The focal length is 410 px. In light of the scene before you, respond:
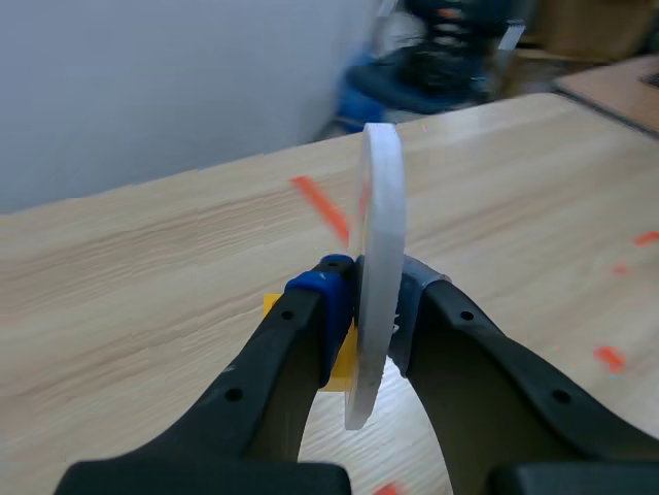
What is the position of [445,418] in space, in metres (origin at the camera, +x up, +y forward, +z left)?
(-0.039, 0.097, -0.027)

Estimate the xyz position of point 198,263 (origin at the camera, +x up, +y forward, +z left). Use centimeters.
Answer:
(-0.7, 35.8, 12.0)

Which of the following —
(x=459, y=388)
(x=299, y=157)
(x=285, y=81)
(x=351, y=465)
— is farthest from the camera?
(x=285, y=81)

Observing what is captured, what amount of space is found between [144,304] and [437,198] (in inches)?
12.37

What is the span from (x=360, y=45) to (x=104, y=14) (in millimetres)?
1226

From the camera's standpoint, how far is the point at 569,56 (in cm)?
179.9

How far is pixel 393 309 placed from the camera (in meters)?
0.10

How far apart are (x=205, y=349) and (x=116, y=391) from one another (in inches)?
2.47

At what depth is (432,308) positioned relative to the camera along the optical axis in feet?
0.33

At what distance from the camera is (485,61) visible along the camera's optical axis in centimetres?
174.4

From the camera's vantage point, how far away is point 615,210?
0.46m

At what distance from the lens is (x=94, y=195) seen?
16.36 inches

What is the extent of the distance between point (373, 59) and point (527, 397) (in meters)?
1.80

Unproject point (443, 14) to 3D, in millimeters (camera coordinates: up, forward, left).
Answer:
(862, 1434, -393)

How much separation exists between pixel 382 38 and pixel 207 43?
990mm

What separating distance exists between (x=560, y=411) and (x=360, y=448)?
216 millimetres

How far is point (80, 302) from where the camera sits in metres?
0.32

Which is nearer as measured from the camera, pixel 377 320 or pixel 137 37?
pixel 377 320

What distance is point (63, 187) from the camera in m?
0.74

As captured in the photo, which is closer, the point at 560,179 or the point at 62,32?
the point at 560,179

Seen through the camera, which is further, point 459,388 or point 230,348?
point 230,348

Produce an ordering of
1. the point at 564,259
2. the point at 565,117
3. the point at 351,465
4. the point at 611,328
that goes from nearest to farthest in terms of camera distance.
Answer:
the point at 351,465 → the point at 611,328 → the point at 564,259 → the point at 565,117

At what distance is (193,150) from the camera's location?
103.5 centimetres
